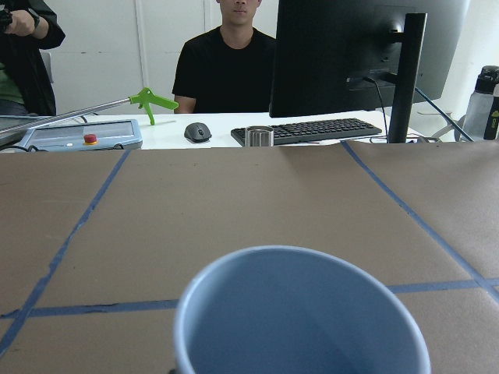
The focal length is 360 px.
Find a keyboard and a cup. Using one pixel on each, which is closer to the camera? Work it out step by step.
Keyboard: at (347, 128), depth ≈ 108.9 cm
Cup: at (257, 135), depth ≈ 70.1 cm
Compare the depths: 70.1 < 108.9
Answer: cup
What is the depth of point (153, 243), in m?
0.385
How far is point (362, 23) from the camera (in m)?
0.709
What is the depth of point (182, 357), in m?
0.126
